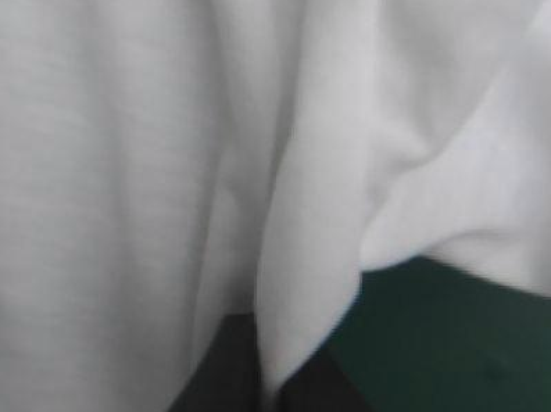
### How far is the point at (54, 387) beyond the point at (355, 25) as seen from the camera?
Approx. 29mm

### how far is it the point at (355, 25) to the point at (546, 332)
Approx. 72mm

### distance from camera to the point at (222, 68)?
Approx. 122mm

### Find the depth of the point at (546, 332).
Approx. 139mm

### How far off is the point at (10, 369) from whoever took this picture?
Approx. 142mm

### I want to know how far the point at (536, 119) is from the camera.
Approx. 124mm

### Any idea how far the point at (54, 387) is from the point at (536, 119)?
Approx. 108mm

